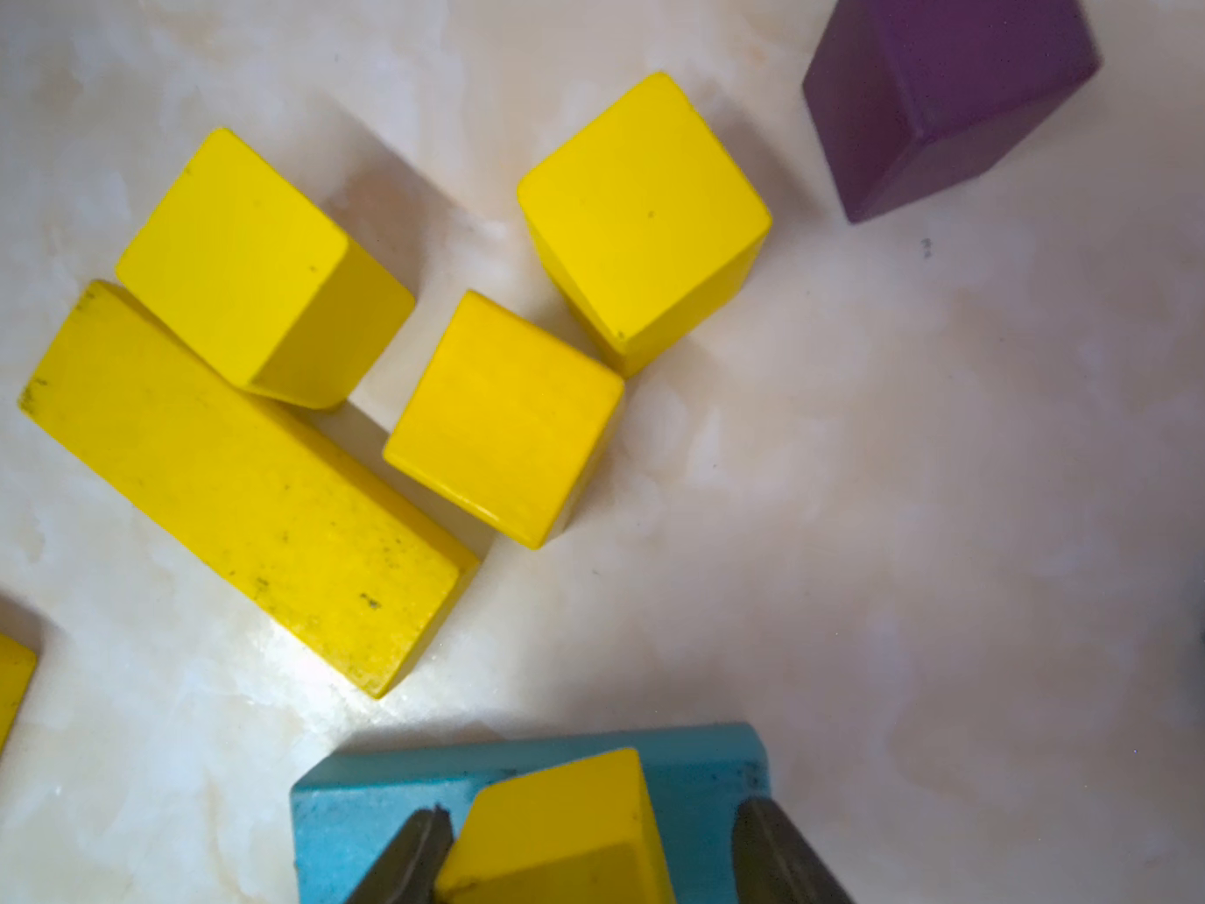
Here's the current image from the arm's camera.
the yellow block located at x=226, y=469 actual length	9.1cm.
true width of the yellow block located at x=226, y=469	3.1cm.
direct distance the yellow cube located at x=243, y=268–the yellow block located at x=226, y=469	3.6cm.
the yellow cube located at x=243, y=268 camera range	9.7cm.
